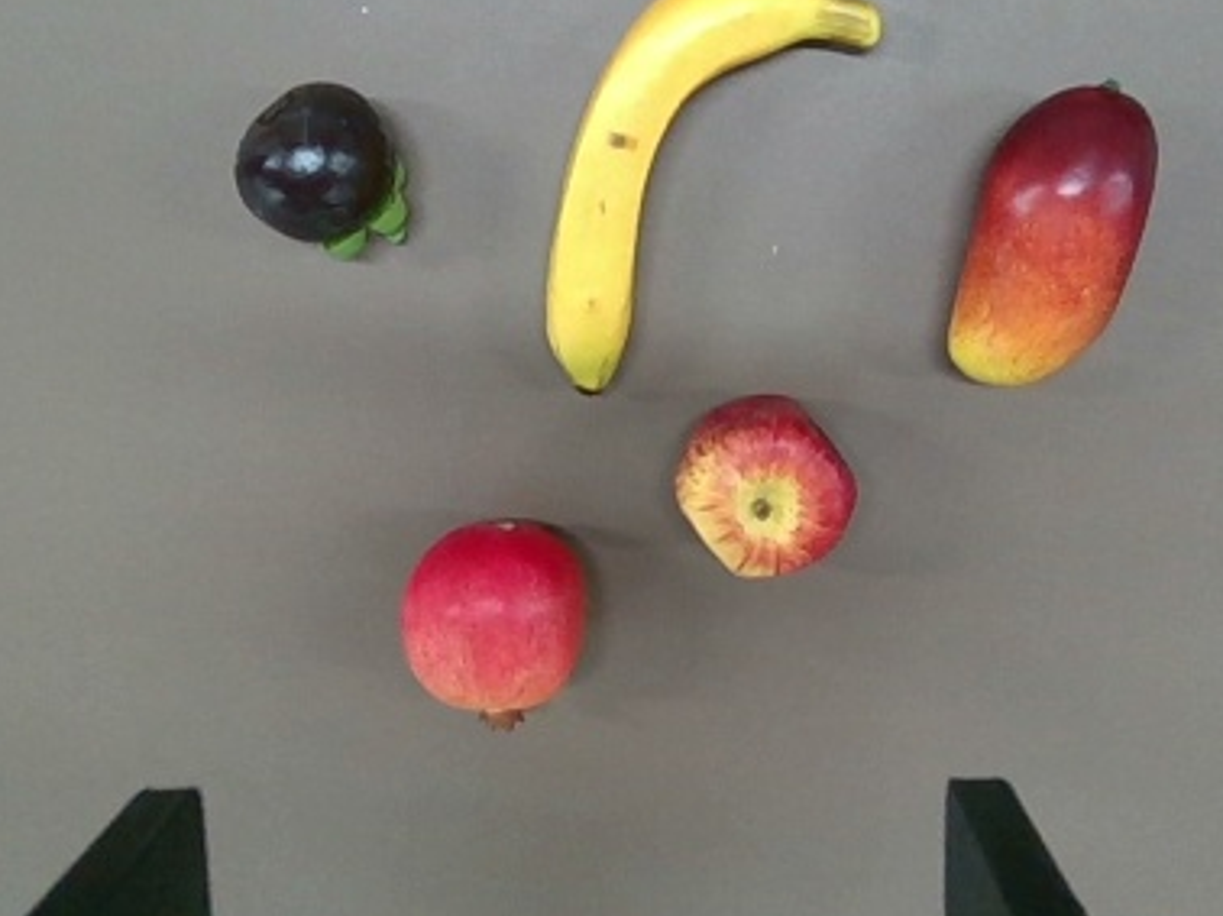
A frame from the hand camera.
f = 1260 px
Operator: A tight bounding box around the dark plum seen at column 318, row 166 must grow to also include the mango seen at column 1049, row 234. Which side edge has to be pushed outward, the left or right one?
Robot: right
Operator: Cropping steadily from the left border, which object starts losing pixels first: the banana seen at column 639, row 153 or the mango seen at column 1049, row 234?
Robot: the banana
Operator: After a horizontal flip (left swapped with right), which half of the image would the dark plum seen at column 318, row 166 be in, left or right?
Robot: right
